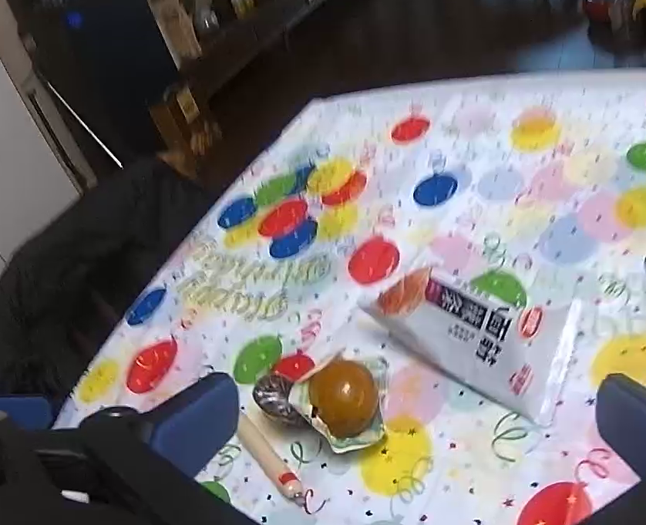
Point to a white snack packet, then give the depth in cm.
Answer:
(478,336), 30.5 cm

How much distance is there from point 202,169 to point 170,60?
1.708 feet

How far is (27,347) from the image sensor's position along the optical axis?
52.1cm

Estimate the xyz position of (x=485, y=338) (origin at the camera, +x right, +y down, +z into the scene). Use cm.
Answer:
(8.7, 4.2, 30.2)

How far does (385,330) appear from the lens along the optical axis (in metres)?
0.372

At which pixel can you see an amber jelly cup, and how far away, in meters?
(344, 398), 0.307 meters

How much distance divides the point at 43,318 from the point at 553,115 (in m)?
0.556

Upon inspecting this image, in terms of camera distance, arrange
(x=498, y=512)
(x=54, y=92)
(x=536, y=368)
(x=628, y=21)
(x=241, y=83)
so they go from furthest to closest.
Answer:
1. (x=241, y=83)
2. (x=54, y=92)
3. (x=628, y=21)
4. (x=536, y=368)
5. (x=498, y=512)

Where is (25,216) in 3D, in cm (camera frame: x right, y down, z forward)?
(-105.3, -15.1, 182.9)

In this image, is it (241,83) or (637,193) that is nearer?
(637,193)

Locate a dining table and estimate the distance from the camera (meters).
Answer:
[587, 89], 0.498 meters

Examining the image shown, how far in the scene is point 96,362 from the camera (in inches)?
18.13

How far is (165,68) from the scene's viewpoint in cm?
231.7

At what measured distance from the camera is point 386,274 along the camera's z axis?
411 mm

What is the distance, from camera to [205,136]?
2.375 metres

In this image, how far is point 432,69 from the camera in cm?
231.4

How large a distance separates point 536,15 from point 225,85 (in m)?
1.613

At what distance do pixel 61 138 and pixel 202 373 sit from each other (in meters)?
2.159

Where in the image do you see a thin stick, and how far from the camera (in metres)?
(267, 455), 0.328 metres

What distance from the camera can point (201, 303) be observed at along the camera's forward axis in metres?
0.466

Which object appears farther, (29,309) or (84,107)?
(84,107)
